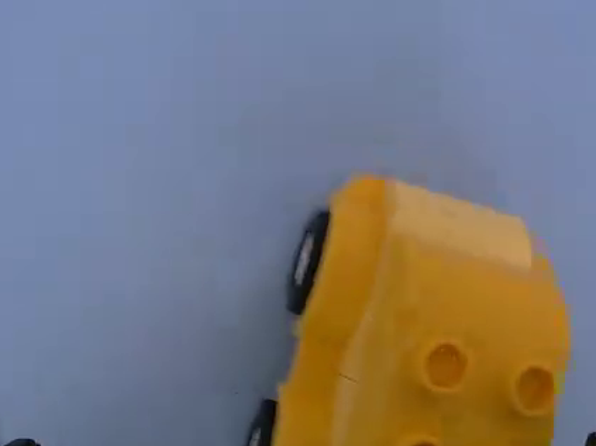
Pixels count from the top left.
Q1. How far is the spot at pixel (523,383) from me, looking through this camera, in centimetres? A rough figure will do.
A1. 10 centimetres.

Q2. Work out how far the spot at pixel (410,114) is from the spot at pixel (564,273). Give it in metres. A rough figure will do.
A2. 0.07 metres.

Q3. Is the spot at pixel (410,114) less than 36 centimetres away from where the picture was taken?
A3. Yep.

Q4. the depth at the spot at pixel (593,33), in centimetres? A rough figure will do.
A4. 18 centimetres.

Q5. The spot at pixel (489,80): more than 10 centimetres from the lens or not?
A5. Yep.

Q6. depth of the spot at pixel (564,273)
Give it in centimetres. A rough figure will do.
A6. 16 centimetres.

